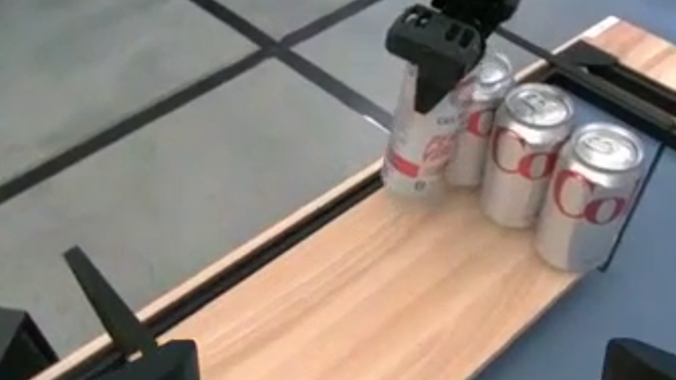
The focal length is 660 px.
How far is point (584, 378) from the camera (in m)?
0.566
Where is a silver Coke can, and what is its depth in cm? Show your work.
Position in the image: (485, 87)
Endpoints: (454, 184), (498, 53)
Size in the image = sqrt((498 - 454)**2 + (184 - 53)**2) = 138 px
Real size ~ 12.4 cm
Distance from the camera = focal length * real size / size in the image = 660 * 12.4 / 138 = 59.3 cm
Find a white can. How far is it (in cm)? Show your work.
Position in the image: (422, 134)
Endpoints: (390, 127), (455, 141)
Size in the image = sqrt((455 - 390)**2 + (141 - 127)**2) = 66 px
Real size ~ 5.7 cm
Distance from the camera = focal length * real size / size in the image = 660 * 5.7 / 66 = 57.0 cm
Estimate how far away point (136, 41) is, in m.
2.371
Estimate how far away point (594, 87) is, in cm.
81.1
